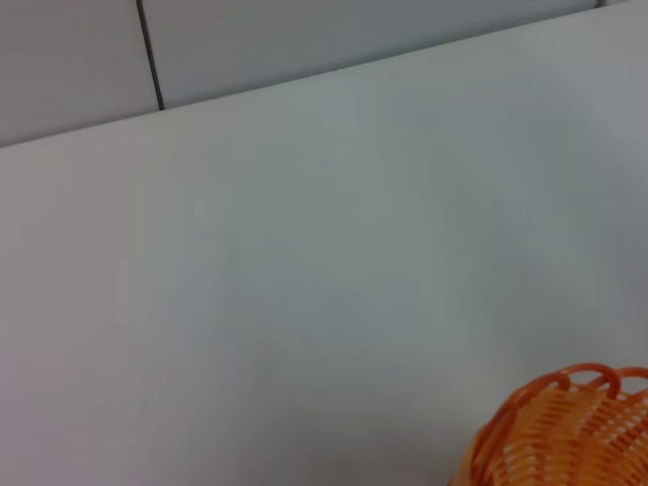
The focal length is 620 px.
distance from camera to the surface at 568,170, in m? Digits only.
0.430

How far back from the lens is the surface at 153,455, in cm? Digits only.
35.1

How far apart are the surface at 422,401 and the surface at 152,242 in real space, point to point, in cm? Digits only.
19.6

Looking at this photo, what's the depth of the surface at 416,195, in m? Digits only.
0.414

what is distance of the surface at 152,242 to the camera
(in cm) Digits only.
40.2

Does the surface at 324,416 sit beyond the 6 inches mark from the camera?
Yes

